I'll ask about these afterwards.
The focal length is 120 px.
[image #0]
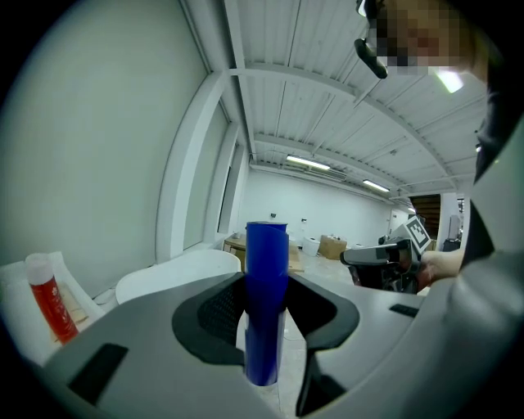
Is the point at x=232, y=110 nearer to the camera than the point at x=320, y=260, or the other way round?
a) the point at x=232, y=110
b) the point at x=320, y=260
a) the point at x=232, y=110
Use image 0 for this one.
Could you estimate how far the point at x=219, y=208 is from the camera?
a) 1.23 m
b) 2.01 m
b) 2.01 m
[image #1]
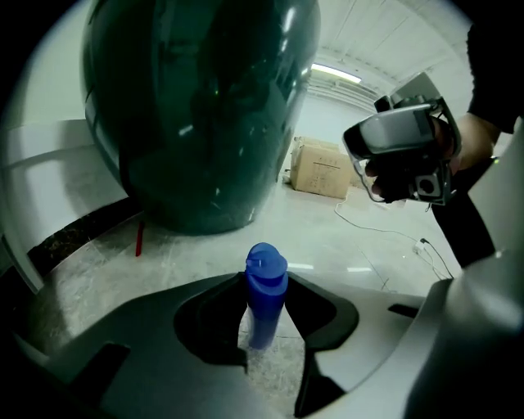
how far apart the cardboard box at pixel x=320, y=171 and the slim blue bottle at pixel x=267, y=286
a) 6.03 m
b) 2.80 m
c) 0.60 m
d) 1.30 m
d) 1.30 m
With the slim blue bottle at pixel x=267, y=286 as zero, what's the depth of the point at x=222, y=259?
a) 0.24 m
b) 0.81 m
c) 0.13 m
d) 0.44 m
a) 0.24 m
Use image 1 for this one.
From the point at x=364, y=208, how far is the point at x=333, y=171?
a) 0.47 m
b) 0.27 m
a) 0.47 m
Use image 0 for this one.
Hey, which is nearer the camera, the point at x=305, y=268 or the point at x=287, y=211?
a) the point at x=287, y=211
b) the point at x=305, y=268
b) the point at x=305, y=268
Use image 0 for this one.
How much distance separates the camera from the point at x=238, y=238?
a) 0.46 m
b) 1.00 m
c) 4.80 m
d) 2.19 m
d) 2.19 m
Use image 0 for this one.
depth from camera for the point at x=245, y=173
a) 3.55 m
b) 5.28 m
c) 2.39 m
a) 3.55 m
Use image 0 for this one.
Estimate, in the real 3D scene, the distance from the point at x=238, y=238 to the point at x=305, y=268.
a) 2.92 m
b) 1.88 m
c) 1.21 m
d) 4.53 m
b) 1.88 m
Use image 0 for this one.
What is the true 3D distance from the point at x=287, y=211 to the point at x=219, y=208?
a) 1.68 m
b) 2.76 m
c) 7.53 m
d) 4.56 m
b) 2.76 m
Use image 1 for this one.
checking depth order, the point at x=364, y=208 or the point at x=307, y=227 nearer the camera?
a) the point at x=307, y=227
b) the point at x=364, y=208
a) the point at x=307, y=227
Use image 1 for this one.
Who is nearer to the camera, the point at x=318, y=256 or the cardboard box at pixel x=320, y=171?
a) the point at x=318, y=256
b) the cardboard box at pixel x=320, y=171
a) the point at x=318, y=256
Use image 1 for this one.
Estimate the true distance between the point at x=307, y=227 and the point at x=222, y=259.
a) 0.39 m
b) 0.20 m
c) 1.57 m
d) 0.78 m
a) 0.39 m
